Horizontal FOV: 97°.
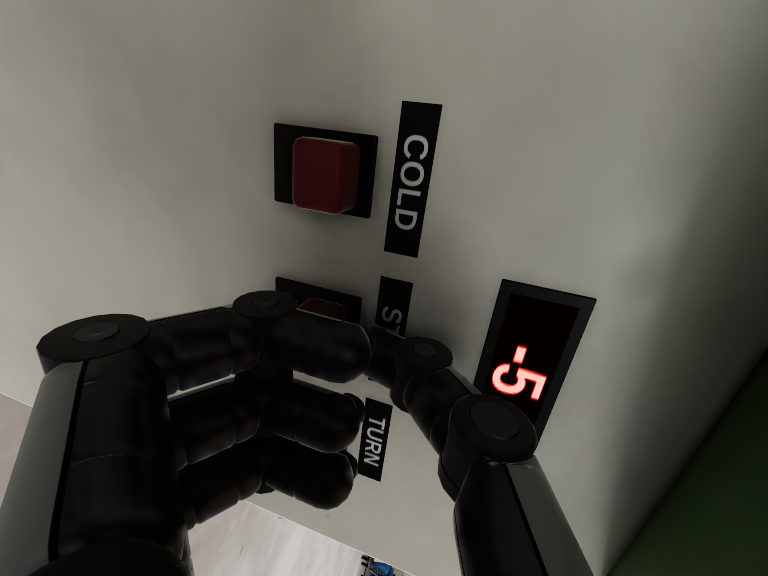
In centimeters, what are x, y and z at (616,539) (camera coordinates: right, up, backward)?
(9.6, -10.4, -14.2)

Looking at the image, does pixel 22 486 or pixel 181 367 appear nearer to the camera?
pixel 22 486

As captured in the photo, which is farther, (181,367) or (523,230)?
(523,230)

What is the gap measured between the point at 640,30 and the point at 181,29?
5.71 inches

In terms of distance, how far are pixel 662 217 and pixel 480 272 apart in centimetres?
5.3

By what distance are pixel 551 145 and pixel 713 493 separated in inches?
4.69

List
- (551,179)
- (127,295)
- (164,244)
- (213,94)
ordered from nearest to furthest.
(551,179) < (213,94) < (164,244) < (127,295)

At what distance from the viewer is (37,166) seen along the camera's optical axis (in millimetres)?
170

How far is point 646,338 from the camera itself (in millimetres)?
111

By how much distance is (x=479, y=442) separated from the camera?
0.263 ft

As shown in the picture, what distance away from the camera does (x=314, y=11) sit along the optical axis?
4.22 inches

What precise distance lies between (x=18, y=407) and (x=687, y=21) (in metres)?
0.549

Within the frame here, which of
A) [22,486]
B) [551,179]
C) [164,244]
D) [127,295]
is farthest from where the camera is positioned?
[127,295]

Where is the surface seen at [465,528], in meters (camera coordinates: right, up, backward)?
(0.016, -0.048, -0.068)

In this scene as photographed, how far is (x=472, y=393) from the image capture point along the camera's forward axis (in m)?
0.097

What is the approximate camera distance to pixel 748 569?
0.089m

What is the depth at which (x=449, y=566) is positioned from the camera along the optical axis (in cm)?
18.0

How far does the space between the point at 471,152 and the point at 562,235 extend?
0.128 ft

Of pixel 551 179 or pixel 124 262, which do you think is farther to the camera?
pixel 124 262

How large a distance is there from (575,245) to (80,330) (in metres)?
0.129

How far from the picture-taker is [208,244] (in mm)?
154

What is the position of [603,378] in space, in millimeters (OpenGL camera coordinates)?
(77, -32, -120)

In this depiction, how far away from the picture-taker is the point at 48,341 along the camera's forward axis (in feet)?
0.208
